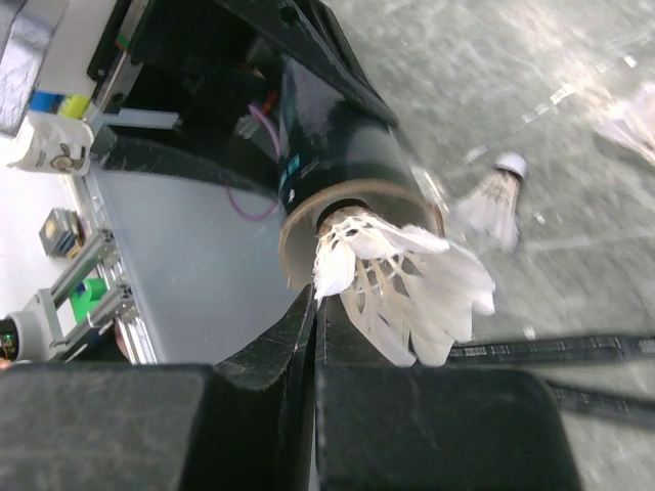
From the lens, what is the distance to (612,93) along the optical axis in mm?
331

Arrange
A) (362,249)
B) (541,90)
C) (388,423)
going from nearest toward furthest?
(388,423) < (362,249) < (541,90)

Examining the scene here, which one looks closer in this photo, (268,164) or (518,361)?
(268,164)

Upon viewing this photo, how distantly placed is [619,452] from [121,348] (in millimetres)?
795

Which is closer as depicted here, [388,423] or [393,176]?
[388,423]

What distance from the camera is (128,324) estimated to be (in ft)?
2.476

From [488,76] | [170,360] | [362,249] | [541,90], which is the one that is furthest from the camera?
[170,360]

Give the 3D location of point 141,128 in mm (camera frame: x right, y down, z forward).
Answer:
(-92, -55, 190)

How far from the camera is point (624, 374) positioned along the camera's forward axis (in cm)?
33.1

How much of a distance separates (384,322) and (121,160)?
0.139 m

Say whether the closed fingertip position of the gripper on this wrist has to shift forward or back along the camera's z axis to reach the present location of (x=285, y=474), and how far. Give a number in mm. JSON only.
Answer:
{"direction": "back", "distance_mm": 80}

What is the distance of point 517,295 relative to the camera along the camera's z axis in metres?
0.376

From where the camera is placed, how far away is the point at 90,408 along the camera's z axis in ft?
0.103

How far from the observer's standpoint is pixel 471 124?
39.6 centimetres

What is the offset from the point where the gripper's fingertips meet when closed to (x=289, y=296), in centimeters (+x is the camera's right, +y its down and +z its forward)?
(-5.5, 5.0, 37.6)

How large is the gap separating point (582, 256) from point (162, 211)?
61.3cm

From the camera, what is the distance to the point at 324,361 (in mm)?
78

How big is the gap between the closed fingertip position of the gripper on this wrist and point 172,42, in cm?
12.5

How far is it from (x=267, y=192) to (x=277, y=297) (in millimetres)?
326

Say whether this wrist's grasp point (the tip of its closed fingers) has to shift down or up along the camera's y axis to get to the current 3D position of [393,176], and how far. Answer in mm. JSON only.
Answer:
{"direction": "up", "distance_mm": 45}

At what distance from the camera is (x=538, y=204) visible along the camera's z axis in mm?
364

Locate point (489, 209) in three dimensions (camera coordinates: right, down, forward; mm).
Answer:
(132, -29, 343)

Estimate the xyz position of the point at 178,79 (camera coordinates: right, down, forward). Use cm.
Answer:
(-8.1, -8.5, 20.7)

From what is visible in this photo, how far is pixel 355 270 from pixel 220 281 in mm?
496

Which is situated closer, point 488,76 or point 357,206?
point 357,206

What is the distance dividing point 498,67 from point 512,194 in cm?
12.9

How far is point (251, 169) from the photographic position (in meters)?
0.230
